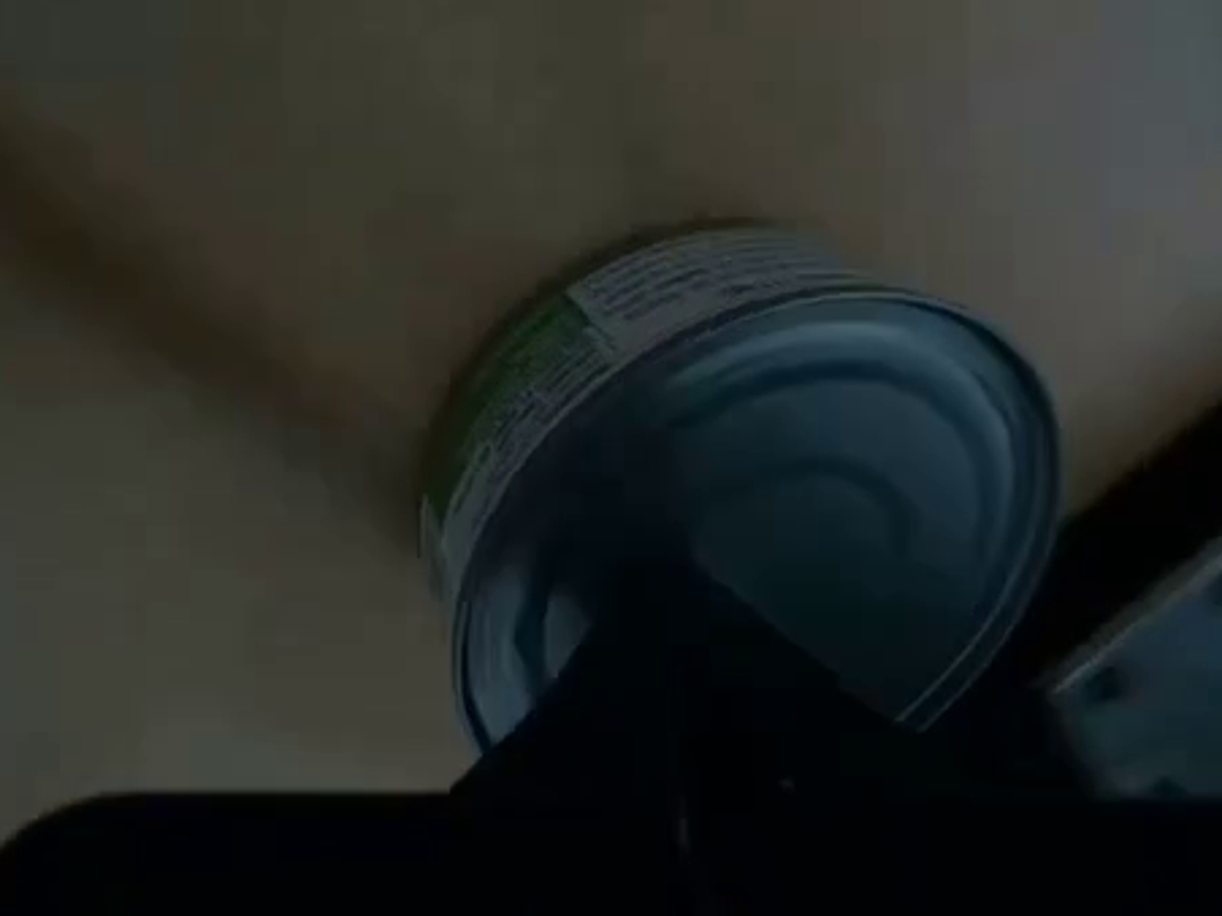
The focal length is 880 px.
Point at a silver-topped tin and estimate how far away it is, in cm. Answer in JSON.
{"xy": [768, 494], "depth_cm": 11.3}
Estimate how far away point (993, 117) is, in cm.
12.2
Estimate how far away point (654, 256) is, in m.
0.113
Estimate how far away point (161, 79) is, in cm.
9.1
